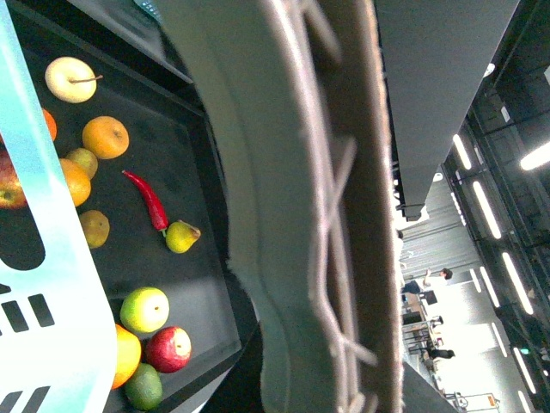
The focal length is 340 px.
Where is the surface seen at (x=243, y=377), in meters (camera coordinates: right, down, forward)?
(-0.006, 0.032, 0.065)

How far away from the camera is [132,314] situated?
568mm

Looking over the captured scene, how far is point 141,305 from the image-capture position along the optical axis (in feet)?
1.885

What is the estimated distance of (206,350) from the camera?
0.752 meters

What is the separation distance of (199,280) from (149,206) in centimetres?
21.4

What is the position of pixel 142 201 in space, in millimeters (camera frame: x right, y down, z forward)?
(-277, -18, 717)

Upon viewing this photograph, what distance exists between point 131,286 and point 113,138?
271 millimetres

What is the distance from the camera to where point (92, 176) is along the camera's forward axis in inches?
23.29

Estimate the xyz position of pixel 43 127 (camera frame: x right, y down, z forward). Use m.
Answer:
(-0.120, -0.043, 0.177)

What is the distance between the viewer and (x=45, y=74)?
0.590m

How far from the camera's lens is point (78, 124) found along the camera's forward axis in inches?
24.65

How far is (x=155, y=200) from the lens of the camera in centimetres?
72.9

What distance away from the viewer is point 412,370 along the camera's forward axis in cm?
7.1

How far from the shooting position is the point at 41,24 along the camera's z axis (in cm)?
55.0

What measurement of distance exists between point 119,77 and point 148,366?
567 mm
